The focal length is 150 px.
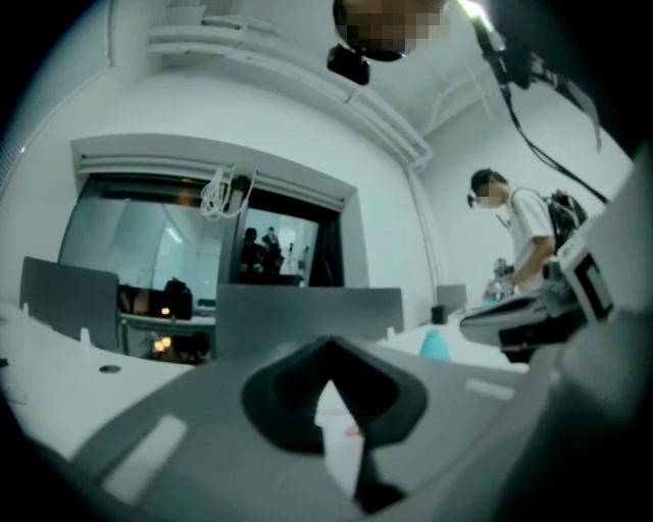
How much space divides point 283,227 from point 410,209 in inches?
54.76

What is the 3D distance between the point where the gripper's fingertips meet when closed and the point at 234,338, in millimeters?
418

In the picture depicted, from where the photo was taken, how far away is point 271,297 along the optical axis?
450 mm

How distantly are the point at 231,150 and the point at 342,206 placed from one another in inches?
34.34

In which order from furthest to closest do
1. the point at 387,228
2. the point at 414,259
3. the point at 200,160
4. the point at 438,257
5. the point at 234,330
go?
the point at 438,257 → the point at 414,259 → the point at 387,228 → the point at 200,160 → the point at 234,330

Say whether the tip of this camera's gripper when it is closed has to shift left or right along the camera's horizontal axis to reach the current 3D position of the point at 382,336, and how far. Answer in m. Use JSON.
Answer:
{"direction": "right", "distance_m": 0.235}

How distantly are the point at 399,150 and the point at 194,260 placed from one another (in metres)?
2.47

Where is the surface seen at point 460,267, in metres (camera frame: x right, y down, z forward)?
(1.550, 0.065, 1.461)

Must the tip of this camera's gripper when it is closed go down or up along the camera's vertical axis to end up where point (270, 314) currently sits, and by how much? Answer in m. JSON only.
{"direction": "down", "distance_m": 0.107}

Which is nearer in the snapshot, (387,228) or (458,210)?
(387,228)

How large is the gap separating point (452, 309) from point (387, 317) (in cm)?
79.8

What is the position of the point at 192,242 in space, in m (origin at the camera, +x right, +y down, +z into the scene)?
(-0.936, -0.138, 0.853)

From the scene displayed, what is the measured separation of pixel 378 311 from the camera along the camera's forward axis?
63.7cm

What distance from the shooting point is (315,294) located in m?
0.52

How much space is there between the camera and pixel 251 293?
1.392ft

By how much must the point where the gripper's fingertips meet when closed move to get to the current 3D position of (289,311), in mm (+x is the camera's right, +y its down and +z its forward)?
(-130, 104, 355)

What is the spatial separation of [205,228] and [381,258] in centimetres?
126.0

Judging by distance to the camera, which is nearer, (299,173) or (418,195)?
(299,173)

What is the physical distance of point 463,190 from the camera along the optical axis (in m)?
1.42

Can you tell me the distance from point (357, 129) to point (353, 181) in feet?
3.44

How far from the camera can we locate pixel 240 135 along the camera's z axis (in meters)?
0.67

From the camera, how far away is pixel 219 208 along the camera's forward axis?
2.353ft

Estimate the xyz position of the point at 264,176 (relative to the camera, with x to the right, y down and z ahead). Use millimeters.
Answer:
(-408, -554, 879)

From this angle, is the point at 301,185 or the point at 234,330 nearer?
the point at 234,330

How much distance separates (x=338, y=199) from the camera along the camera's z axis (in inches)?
46.57

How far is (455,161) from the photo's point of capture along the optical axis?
57.57 inches

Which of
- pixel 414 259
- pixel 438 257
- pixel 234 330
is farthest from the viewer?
pixel 438 257
